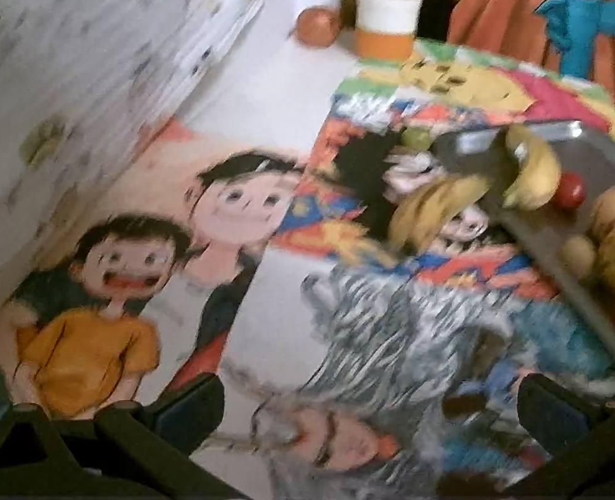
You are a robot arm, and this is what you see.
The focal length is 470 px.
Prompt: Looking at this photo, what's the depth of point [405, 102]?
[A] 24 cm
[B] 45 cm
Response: B

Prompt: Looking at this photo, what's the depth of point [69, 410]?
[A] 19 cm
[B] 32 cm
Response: A

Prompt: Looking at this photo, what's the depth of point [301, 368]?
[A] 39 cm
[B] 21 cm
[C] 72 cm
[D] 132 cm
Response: B

